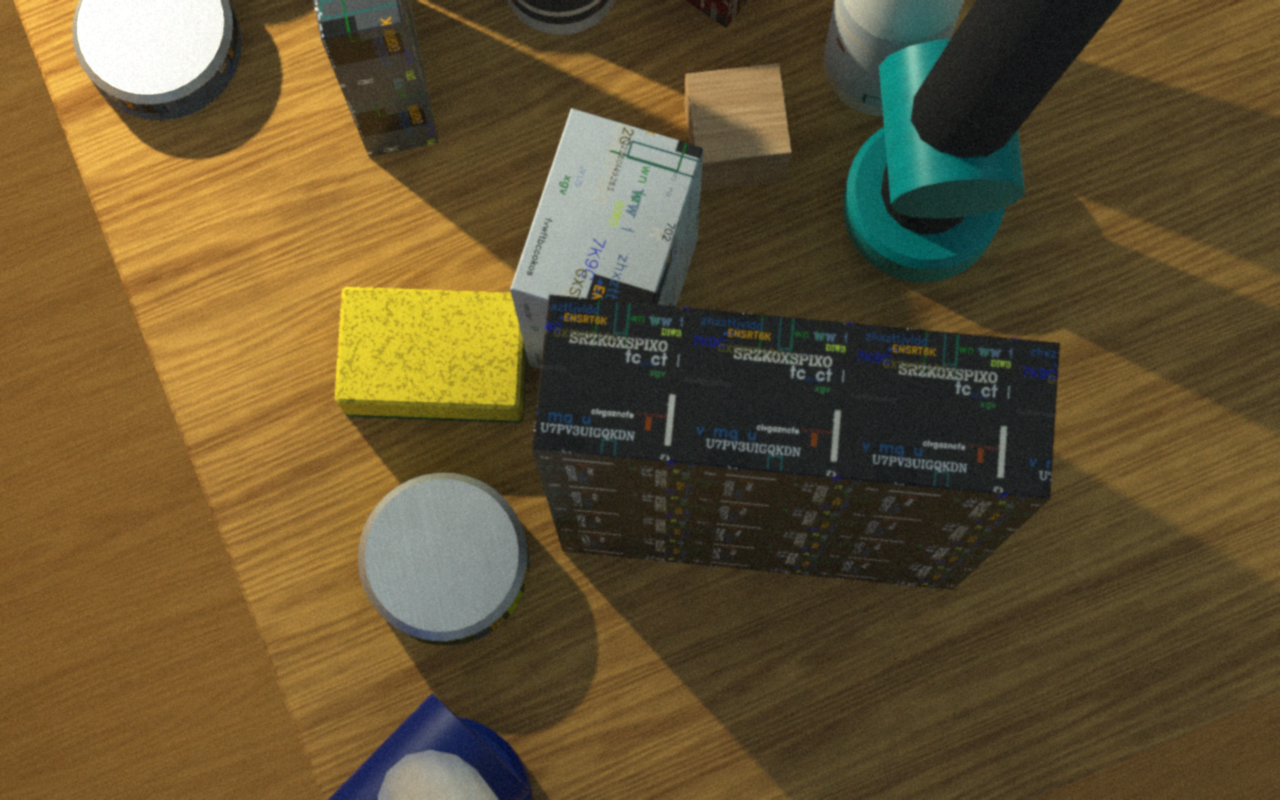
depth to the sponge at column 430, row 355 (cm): 113.7
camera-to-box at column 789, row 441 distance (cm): 86.9
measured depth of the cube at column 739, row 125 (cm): 115.0
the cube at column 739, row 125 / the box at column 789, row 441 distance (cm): 32.2
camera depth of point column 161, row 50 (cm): 117.5
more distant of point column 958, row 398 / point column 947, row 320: point column 947, row 320
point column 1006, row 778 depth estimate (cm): 112.9
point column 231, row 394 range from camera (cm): 117.3
